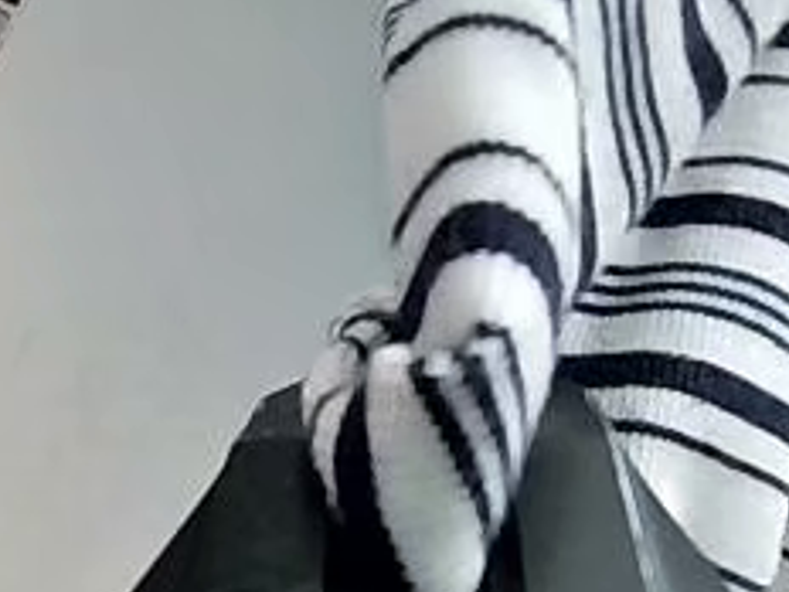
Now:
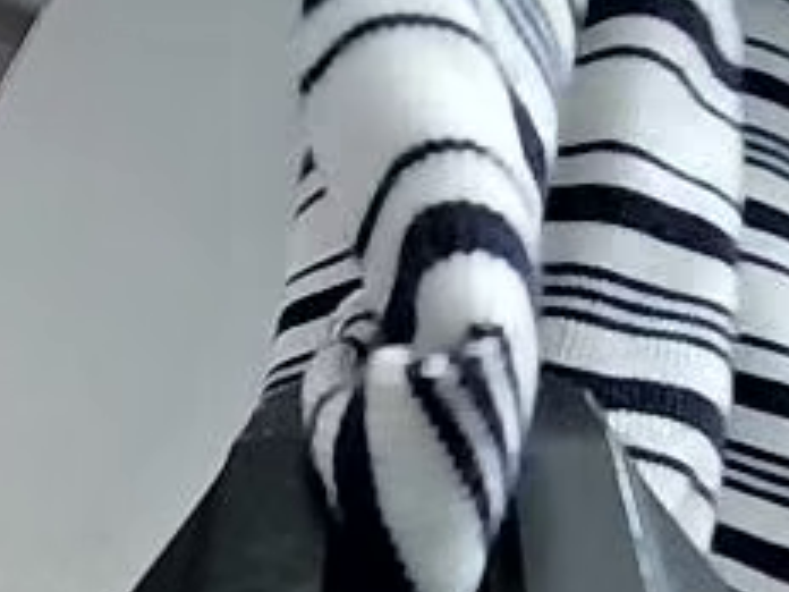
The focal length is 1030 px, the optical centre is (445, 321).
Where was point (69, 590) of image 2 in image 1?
[148, 359]
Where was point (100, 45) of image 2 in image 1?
out of view
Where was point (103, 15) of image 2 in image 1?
out of view
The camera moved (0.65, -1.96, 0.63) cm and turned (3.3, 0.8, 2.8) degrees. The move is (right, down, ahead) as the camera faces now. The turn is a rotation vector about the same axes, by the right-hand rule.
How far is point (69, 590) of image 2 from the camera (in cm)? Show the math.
Same point in image 1: (148, 359)
Lens distortion: small
Corrected for the turn = (148, 359) rotated by (-3.3, -0.8, -2.8) degrees = (135, 434)
Shift in y = 434 - 590 = -156 px
Pixels from centre = 434 - 321 = 113 px
Depth = (focal length · move down - pixels from centre · move ahead) / shift = (1030 · (-1.96) - 113 · 0.63) / (-156) = (-2018.8 - 71.19) / (-156) = -2089.99 / (-156) = 13.4 cm
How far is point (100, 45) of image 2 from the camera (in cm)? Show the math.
Same point in image 1: out of view, so can't triangulate
Depth by eye ≈ 15.1 cm
